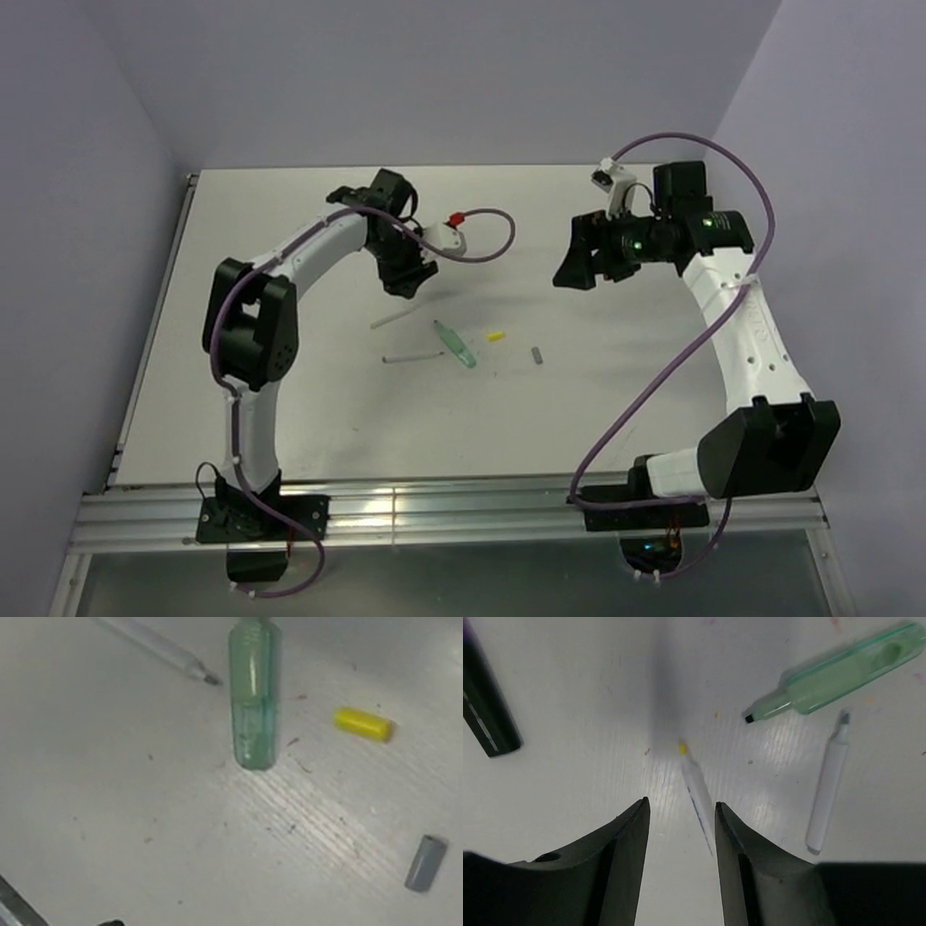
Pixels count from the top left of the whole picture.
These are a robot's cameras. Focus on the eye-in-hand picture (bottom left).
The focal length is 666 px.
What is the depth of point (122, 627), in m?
0.436
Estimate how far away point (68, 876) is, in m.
0.484
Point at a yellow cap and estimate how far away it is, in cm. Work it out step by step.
Position in the image: (362, 723)
Endpoints: (333, 714), (392, 733)
Span in pixels = sqrt((392 - 333)^2 + (733 - 714)^2) = 62 px
Physical span: about 3.6 cm
Depth = focal length * physical span / span in pixels = 666 * 3.6 / 62 = 38.7 cm
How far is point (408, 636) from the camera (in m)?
0.365
